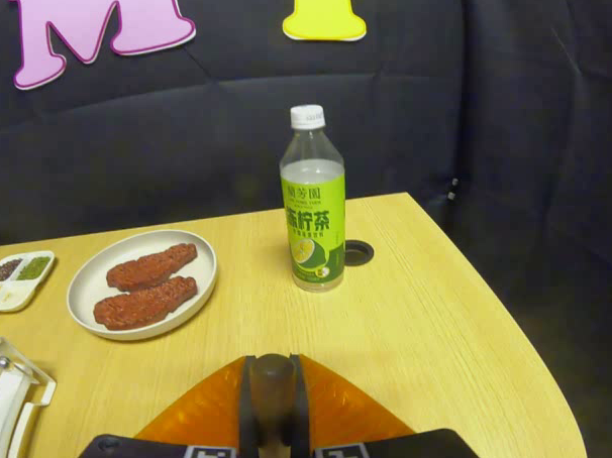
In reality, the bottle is 6 centimeters wide.
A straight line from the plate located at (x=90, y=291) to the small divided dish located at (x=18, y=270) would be 19 centimeters long.
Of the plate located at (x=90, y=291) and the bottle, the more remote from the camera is the plate.
